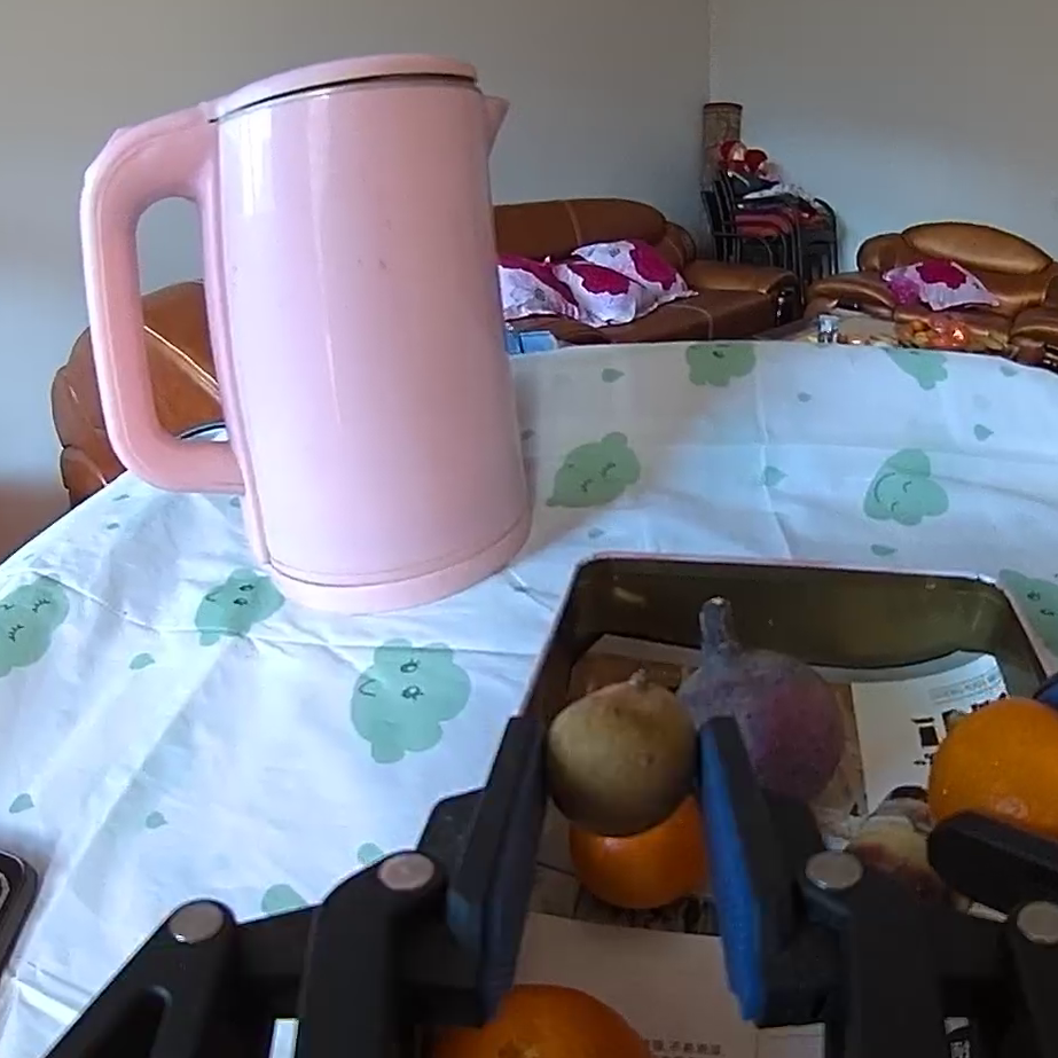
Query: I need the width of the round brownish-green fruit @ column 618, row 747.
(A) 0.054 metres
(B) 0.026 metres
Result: (B)
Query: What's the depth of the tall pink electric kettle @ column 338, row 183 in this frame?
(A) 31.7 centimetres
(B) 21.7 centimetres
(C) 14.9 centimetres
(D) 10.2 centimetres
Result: (B)
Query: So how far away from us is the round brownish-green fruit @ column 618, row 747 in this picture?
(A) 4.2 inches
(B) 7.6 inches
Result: (A)
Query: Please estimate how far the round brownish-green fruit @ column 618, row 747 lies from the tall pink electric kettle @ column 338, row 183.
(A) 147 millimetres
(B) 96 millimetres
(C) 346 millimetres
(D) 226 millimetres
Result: (D)
